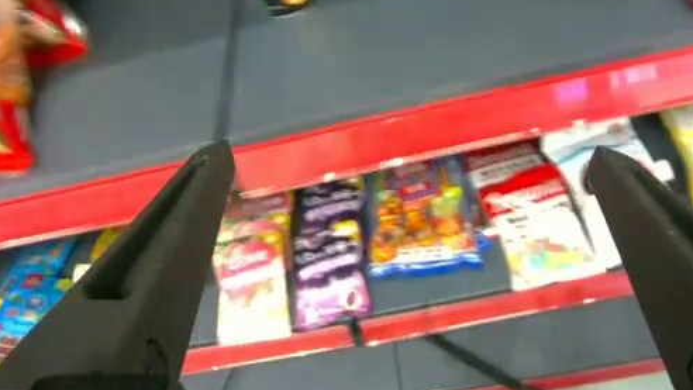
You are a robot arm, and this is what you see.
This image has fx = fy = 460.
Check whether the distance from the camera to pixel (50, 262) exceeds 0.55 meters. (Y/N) Y.
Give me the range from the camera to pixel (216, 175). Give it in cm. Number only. 11.5
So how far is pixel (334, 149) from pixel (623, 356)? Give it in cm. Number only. 87.9
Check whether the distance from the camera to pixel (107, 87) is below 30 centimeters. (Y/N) N.
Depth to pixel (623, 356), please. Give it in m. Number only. 0.903
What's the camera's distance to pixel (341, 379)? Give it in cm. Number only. 101.8
